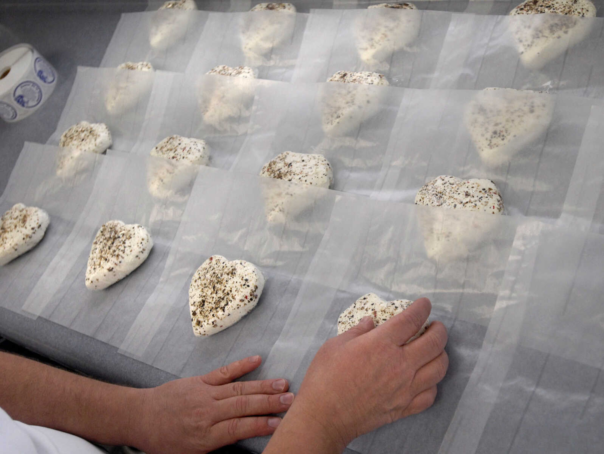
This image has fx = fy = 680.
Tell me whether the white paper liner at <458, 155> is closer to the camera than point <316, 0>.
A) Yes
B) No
A)

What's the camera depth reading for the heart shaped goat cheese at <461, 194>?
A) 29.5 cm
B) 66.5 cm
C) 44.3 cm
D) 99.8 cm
B)

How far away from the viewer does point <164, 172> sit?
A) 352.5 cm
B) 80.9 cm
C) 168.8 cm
B)

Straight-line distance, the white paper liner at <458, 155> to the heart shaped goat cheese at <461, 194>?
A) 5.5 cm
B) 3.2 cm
A)

